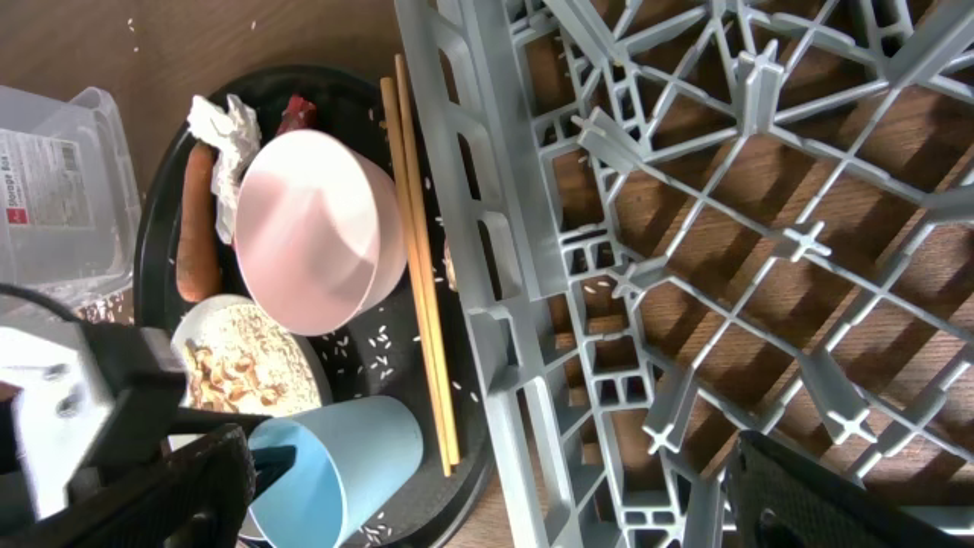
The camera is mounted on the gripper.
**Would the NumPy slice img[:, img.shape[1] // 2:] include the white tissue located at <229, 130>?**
no

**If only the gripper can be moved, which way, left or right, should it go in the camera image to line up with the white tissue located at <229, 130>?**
left

